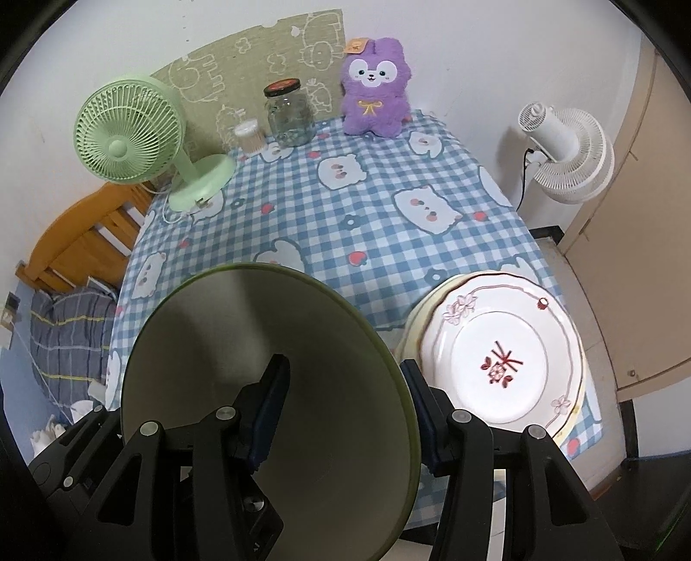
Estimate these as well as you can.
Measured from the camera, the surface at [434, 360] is 8.5 inches away.
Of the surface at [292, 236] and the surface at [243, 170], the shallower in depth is the surface at [292, 236].
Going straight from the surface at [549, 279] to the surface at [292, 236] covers 14.4 inches.
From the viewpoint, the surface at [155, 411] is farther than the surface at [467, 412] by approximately 0.9 inches.
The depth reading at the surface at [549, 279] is 11.0 inches.
